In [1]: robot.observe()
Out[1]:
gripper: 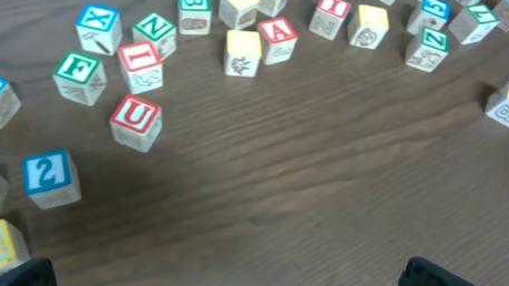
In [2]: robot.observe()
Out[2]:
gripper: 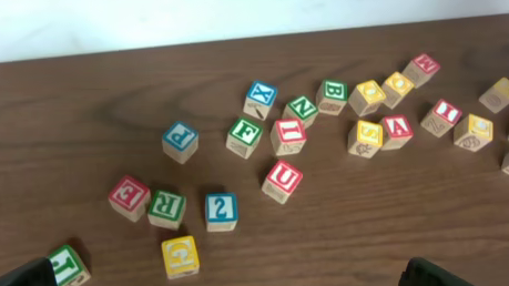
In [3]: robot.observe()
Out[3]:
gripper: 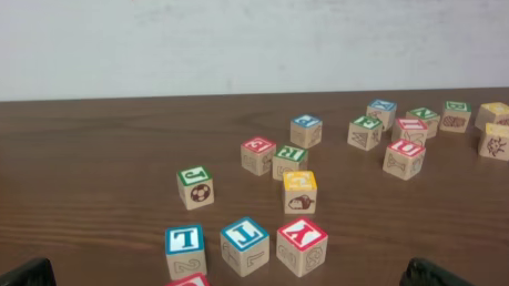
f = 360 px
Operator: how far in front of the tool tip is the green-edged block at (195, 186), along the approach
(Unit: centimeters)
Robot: Something like 23.4 cm.
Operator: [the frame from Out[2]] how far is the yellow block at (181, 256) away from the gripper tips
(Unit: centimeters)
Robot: The gap is 24.6 cm.
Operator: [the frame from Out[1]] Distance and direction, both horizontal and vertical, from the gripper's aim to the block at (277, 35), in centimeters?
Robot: I'd say 4.9 cm to the right and 2.1 cm up.
